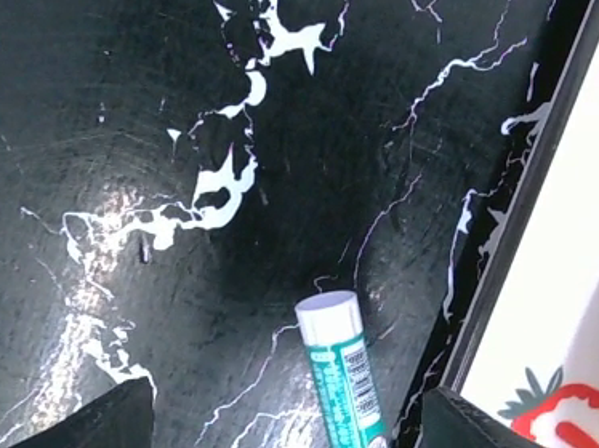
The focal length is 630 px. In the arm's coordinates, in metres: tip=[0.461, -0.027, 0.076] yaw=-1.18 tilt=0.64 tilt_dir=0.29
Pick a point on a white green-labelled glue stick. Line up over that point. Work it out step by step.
White green-labelled glue stick: pixel (330, 316)
Spot straight below the gripper: (278, 327)
Error right in the picture ≈ 0.016 m
Error up in the picture ≈ 0.009 m
Picture right, in the arm's axes = (cos(yaw), sin(yaw)) = (cos(-1.18), sin(-1.18)) = (0.381, -0.925)
Picture up, in the arm's axes = (-sin(yaw), cos(yaw)) = (0.925, 0.381)
Move = error right × picture right + error up × picture up = 0.016 × (0.381, -0.925) + 0.009 × (0.925, 0.381) = (0.014, -0.011) m
Goal = tip + move = (0.461, -0.027) + (0.014, -0.011) = (0.475, -0.038) m
Distance to move = √(0.014² + (-0.011)²) = 0.018 m
Lined up to begin with (within 0.02 m)? 0.018 < 0.02, so yes
